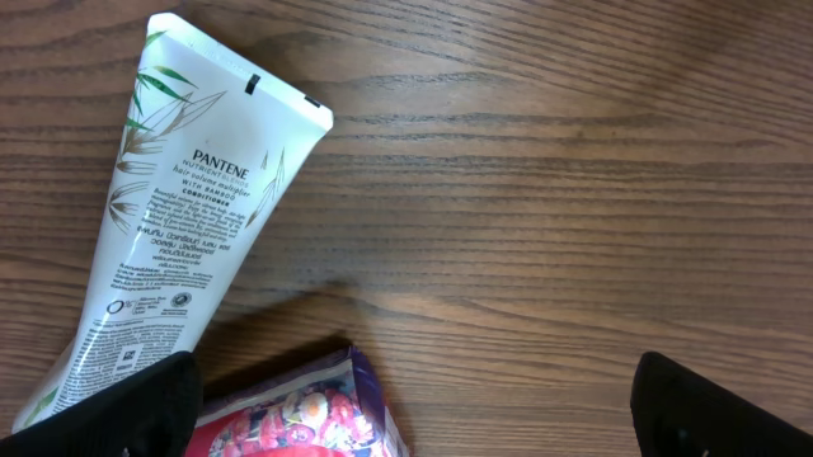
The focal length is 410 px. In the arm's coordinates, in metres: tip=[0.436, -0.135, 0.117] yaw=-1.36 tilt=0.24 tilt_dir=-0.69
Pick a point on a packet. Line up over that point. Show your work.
Packet: at (314, 413)
Spot straight below the gripper: (361, 224)
Gap right in the picture: about -0.026 m
Gap up in the picture: about -0.071 m
Picture right, in the arm's axes = (cos(yaw), sin(yaw)) = (cos(-1.36), sin(-1.36)) = (0.209, -0.978)
Picture up, in the arm's axes = (-sin(yaw), cos(yaw)) = (0.978, 0.209)
Move = gap right * picture right + gap up * picture up = -0.026 * (0.209, -0.978) + (-0.071) * (0.978, 0.209) = (-0.075, 0.011) m
New position = tip + move = (0.436, -0.135) + (-0.075, 0.011) = (0.361, -0.124) m
Distance to move = sqrt((-0.075)^2 + 0.011^2) = 0.076 m
Already lined up (within 0.02 m)? 0.076 >= 0.02, so no
